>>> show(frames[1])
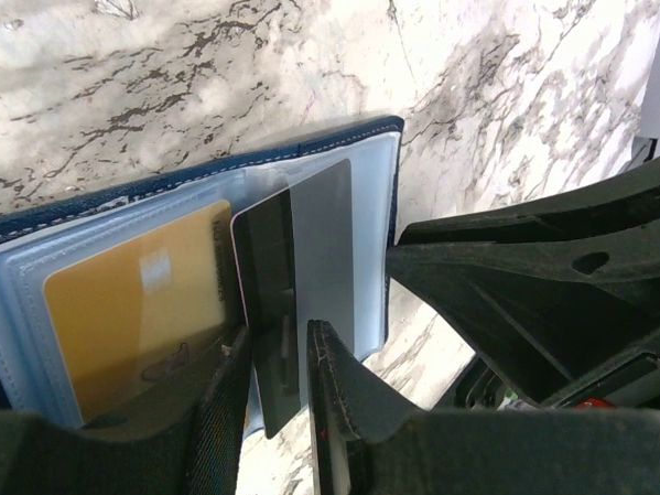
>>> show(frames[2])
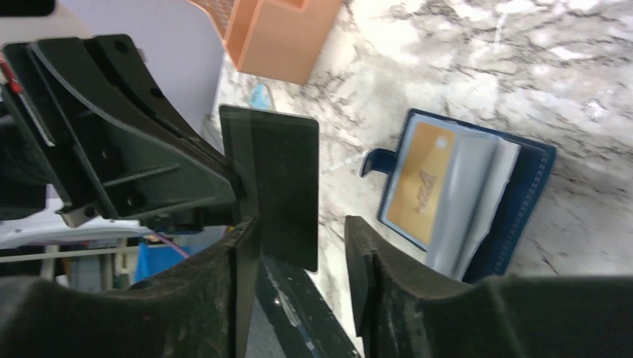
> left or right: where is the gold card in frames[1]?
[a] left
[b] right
a
